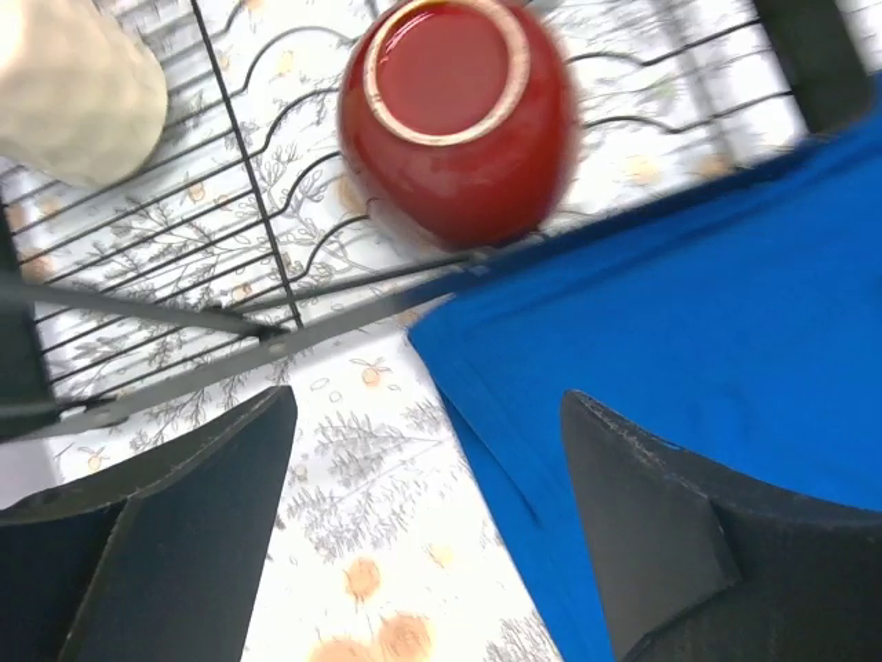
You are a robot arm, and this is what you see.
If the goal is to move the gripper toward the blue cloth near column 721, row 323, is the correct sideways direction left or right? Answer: right
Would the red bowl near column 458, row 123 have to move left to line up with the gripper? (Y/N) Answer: Y
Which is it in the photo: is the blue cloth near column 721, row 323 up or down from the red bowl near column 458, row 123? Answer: down
